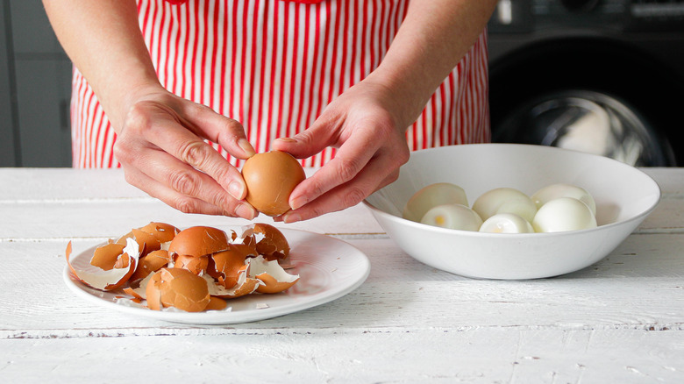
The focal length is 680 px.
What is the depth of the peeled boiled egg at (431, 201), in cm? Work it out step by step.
Opposite edges: (402, 214), (466, 194)
Actual size ≈ 8.0 cm
Apparent size = √((466 - 402)² + (214 - 194)²) = 67 px
Distance from the camera = focal length × actual size / apparent size = 680 × 8.0 / 67 = 81.2 cm
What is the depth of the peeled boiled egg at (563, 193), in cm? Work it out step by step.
Opposite edges: (530, 198), (596, 205)
Actual size ≈ 8.0 cm
Apparent size = √((596 - 530)² + (205 - 198)²) = 66 px
Distance from the camera = focal length × actual size / apparent size = 680 × 8.0 / 66 = 82.4 cm
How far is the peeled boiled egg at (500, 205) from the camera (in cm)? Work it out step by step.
Opposite edges: (472, 206), (536, 207)
Actual size ≈ 7.6 cm
Apparent size = √((536 - 472)² + (207 - 206)²) = 64 px
Distance from the camera = focal length × actual size / apparent size = 680 × 7.6 / 64 = 80.8 cm
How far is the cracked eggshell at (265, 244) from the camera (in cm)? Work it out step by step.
Opposite edges: (256, 223), (280, 260)
Actual size ≈ 4.8 cm
Apparent size = √((280 - 256)² + (260 - 223)²) = 44 px
Distance from the camera = focal length × actual size / apparent size = 680 × 4.8 / 44 = 74.2 cm
